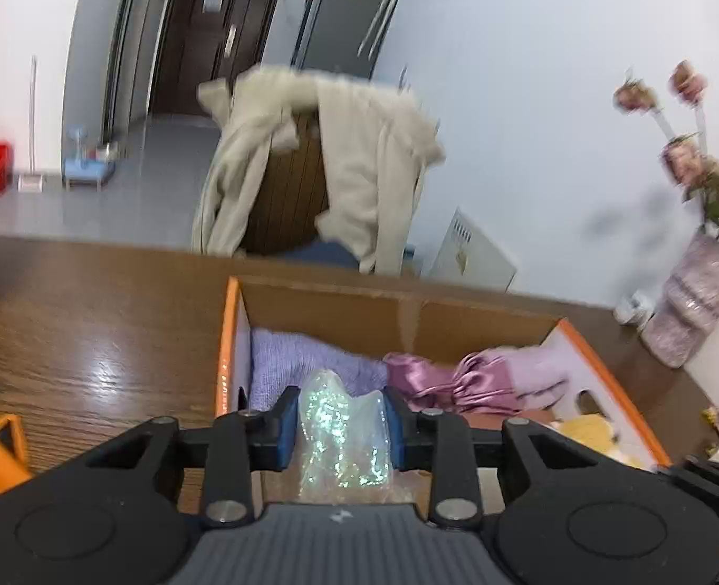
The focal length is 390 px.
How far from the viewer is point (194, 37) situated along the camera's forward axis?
328.7 cm

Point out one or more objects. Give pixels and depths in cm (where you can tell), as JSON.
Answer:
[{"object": "dark wooden table", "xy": [80, 327], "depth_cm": 26.8}, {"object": "crumpled purple satin cloth", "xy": [456, 379]}, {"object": "beige coat", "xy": [344, 169], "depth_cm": 88.8}, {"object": "lilac towel", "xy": [303, 363], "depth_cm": 26.2}, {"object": "orange-rimmed cardboard box", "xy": [397, 310], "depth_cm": 32.6}]

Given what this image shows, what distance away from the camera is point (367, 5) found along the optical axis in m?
2.173

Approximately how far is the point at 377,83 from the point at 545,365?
8.274 ft

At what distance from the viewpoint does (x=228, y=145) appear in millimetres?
796

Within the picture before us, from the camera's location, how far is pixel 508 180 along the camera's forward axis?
3.839ft

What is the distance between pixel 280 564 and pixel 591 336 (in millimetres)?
608

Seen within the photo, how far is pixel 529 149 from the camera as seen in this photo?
1.076m

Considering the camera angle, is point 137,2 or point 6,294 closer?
point 6,294

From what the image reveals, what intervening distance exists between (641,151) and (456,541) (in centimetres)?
97.7

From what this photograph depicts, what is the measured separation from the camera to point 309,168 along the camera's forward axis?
34.84 inches

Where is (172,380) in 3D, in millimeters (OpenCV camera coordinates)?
(-138, 65, 262)

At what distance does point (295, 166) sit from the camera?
2.859 feet

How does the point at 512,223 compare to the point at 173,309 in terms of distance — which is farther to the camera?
the point at 512,223

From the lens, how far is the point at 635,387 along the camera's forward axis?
44.5 cm

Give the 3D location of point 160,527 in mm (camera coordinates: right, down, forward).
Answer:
(-32, 38, 50)

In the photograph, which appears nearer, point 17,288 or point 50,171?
point 17,288

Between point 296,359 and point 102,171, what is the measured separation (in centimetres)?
247.2
